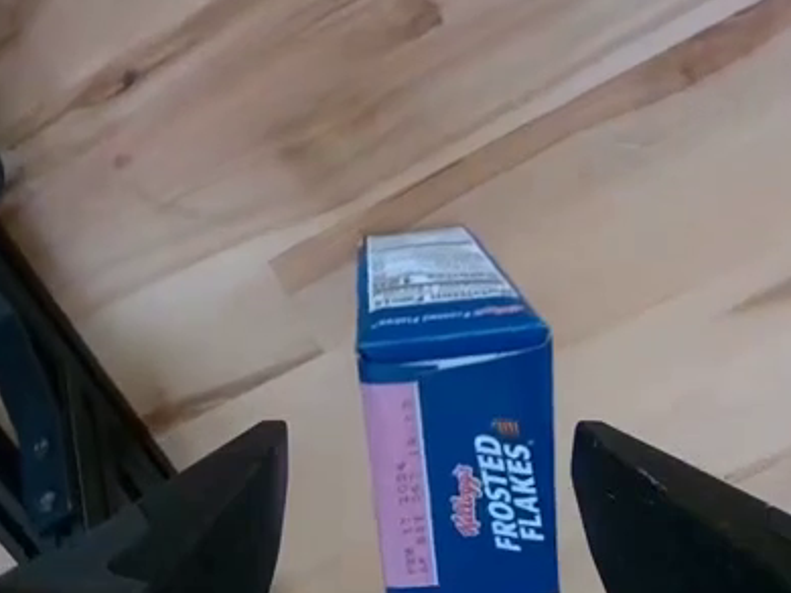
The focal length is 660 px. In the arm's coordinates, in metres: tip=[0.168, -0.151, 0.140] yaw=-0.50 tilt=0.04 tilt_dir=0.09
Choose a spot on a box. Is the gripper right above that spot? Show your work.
Box: pixel (453, 336)
Where the gripper would land: (422, 377)
Error right in the picture ~ 0.007 m
Error up in the picture ~ 0.008 m
Picture right, in the arm's axes = (cos(yaw), sin(yaw)) = (cos(-0.50), sin(-0.50)) = (0.878, -0.479)
Picture up, in the arm's axes = (-sin(yaw), cos(yaw)) = (0.479, 0.878)
Move = error right * picture right + error up * picture up = 0.007 * (0.878, -0.479) + 0.008 * (0.479, 0.878) = (0.010, 0.004) m
New position = tip + move = (0.168, -0.151) + (0.010, 0.004) = (0.178, -0.147) m
Length of the move = sqrt(0.010**2 + 0.004**2) = 0.011 m
Lined up (within 0.02 m)? 0.011 < 0.02, so yes
